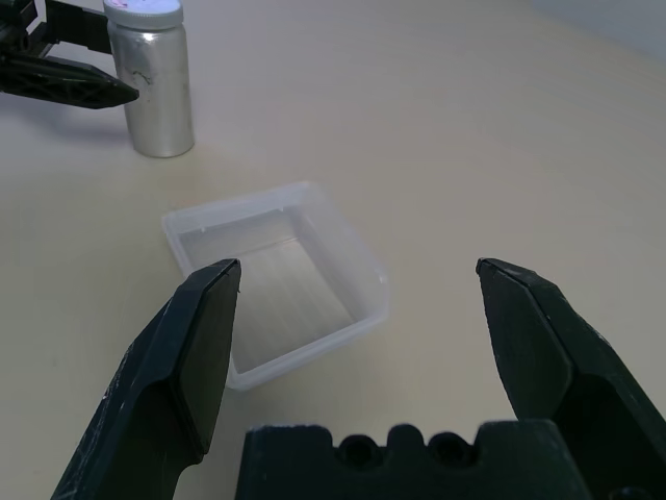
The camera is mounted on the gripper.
Query: What's the distance to the spot at pixel <241, 373> from the camera position?
a) 114 millimetres
b) 227 millimetres
c) 57 millimetres
Result: b
Query: the spot at pixel <560, 366> vs the spot at pixel <437, 255>, which is further away
a) the spot at pixel <560, 366>
b) the spot at pixel <437, 255>
Result: b
Query: which is deeper the spot at pixel <432, 185> or the spot at pixel <431, 33>
a) the spot at pixel <431, 33>
b) the spot at pixel <432, 185>
Result: a
Query: Determine whether the spot at pixel <281, 52> is located at a distance greater than 200 millimetres from the camera.
a) No
b) Yes
Result: b
